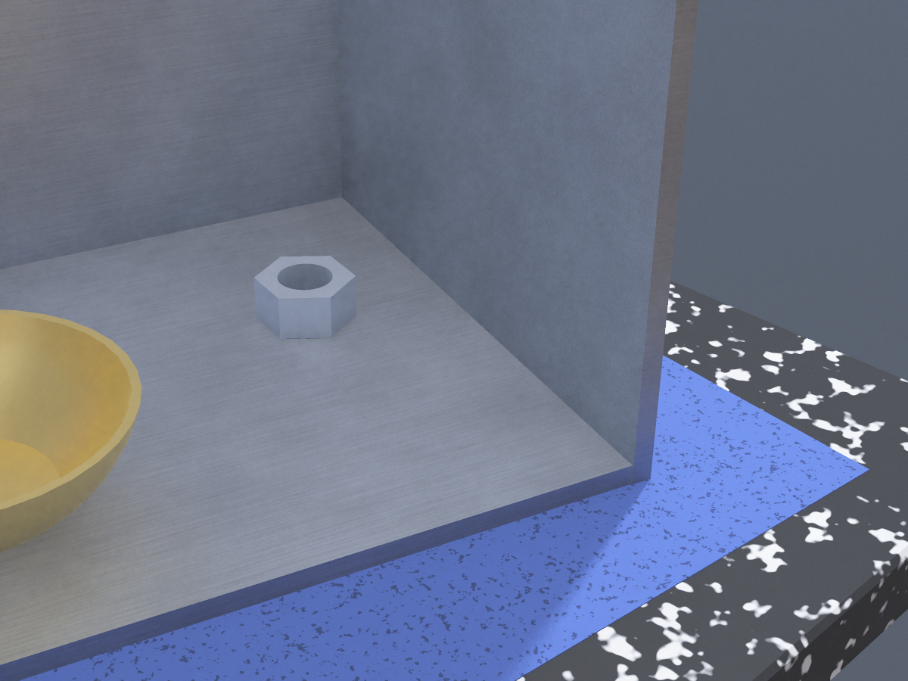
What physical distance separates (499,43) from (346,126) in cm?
14.5

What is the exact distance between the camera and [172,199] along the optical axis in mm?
633

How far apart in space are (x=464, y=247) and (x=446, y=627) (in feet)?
0.571

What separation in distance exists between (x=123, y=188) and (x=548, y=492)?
0.231 metres

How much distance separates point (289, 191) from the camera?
25.90 inches

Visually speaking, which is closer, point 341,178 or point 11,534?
point 11,534

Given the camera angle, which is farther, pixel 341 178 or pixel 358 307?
pixel 341 178

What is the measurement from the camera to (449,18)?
1.791 feet

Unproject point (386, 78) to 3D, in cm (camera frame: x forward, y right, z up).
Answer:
(60.4, -2.6, 10.1)

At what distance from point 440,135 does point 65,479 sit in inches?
8.17

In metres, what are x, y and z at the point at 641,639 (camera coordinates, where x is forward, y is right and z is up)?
(0.446, 0.053, -0.085)

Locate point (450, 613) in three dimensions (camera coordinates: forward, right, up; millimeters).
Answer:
(453, -1, -79)

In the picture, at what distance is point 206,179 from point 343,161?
0.196ft

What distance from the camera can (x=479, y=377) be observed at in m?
0.549

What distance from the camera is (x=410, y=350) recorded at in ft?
1.851

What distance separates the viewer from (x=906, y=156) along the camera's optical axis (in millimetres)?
3023

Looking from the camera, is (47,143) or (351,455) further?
(47,143)

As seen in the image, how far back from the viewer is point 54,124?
23.40 inches

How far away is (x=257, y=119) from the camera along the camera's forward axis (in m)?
0.635

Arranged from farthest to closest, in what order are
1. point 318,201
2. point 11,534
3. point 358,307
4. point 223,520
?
1. point 318,201
2. point 358,307
3. point 223,520
4. point 11,534

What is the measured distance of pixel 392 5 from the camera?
584mm

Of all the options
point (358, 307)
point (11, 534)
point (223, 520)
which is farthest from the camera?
point (358, 307)

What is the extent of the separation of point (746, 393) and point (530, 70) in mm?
142
